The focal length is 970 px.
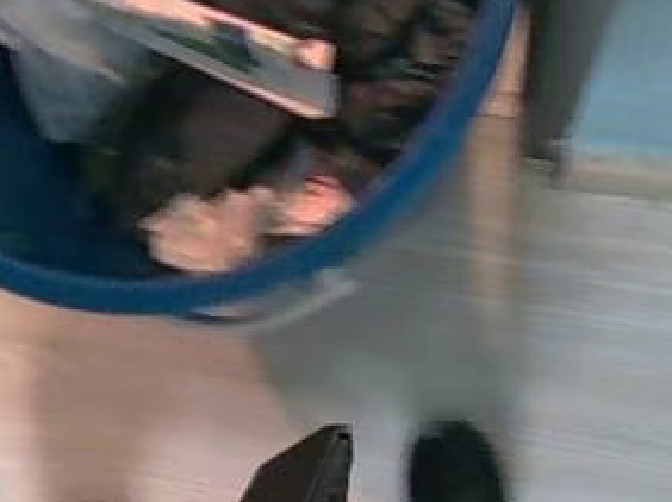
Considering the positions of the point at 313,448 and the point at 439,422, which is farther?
the point at 439,422

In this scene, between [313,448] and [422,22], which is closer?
[313,448]

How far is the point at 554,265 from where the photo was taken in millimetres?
633

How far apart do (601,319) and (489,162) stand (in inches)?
5.12

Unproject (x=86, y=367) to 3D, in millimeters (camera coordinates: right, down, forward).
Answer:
(-169, 81, 676)

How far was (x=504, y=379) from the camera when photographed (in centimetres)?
63.4

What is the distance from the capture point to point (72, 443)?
67.4 cm

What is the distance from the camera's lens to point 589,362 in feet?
2.05

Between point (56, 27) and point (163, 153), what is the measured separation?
0.263 feet

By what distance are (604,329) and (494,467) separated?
0.12 m

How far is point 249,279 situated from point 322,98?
4.50 inches

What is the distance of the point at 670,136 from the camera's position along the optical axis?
1.670 ft

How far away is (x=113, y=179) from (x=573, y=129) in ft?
0.83

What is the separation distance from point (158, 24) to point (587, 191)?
1.001ft

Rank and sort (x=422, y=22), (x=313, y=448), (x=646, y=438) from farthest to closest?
(x=646, y=438) > (x=422, y=22) > (x=313, y=448)

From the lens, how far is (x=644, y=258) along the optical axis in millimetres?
623

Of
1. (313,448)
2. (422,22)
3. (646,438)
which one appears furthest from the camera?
(646,438)

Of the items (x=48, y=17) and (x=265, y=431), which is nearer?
(x=48, y=17)

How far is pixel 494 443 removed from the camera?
0.63m

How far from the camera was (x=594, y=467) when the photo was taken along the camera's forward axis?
0.62 meters

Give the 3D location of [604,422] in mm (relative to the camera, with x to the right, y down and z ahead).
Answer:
(180, 114, 618)

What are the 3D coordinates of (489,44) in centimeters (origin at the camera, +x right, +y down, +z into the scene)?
(5.8, -7.7, 36.0)

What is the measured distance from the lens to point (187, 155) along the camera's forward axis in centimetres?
51.3
